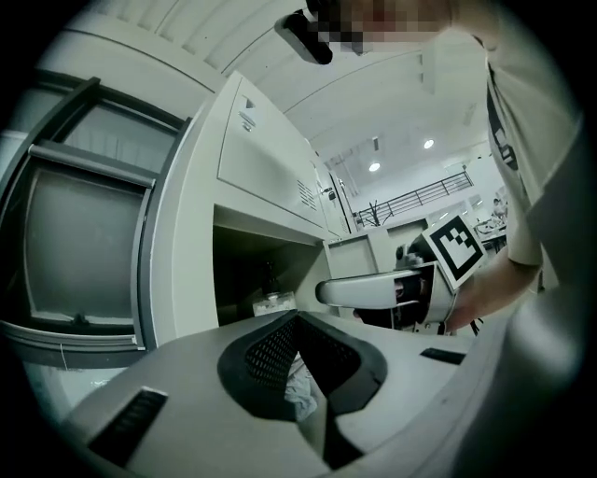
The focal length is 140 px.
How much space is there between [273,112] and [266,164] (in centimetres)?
28.6

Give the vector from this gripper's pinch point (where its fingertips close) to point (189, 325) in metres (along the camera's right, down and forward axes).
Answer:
(-0.078, 0.002, -0.041)

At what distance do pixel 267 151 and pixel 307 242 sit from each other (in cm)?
18.9

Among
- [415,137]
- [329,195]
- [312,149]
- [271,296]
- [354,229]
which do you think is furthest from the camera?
[415,137]

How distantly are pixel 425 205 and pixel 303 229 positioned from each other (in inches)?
284.44

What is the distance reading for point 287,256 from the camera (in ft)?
1.28

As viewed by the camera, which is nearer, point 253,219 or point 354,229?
point 253,219

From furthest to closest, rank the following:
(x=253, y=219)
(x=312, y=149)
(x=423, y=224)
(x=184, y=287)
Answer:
(x=312, y=149), (x=423, y=224), (x=253, y=219), (x=184, y=287)

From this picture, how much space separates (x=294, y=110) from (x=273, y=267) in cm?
163.1

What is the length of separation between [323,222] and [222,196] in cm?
26.1

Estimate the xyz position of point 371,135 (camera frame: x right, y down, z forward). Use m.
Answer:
(0.848, -1.203, 1.320)

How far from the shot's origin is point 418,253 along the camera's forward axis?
136 mm

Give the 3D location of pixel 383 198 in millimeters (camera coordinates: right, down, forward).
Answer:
(3789, -1806, 5612)

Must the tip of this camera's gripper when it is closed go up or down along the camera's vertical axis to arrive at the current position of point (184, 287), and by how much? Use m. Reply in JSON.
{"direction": "up", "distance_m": 0.021}

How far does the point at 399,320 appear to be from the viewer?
0.493ft

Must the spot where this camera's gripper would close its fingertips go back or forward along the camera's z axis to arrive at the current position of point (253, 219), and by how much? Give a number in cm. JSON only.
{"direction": "forward", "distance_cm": 4.9}

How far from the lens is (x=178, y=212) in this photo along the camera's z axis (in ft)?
0.28

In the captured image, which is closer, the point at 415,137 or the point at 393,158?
the point at 415,137

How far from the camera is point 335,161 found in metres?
4.63

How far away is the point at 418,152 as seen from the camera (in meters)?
3.77

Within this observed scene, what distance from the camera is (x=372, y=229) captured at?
286mm

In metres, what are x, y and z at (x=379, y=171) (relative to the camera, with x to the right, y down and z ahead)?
(3.369, -2.840, 5.125)

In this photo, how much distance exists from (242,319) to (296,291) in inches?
10.95

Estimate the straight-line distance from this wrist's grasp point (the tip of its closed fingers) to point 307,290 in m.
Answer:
0.24

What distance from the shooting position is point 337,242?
12.10 inches

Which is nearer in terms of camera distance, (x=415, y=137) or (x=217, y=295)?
(x=217, y=295)

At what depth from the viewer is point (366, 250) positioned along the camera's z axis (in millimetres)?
289
